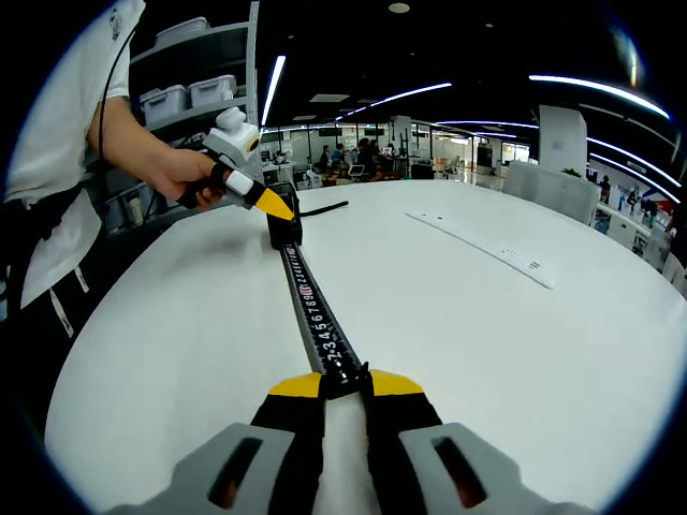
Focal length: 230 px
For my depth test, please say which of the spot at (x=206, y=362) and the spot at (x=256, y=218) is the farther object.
The spot at (x=256, y=218)
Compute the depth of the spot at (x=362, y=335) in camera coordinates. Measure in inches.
6.3 inches
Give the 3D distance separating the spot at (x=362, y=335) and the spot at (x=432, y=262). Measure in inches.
5.3 inches
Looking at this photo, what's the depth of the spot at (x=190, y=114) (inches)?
29.9 inches
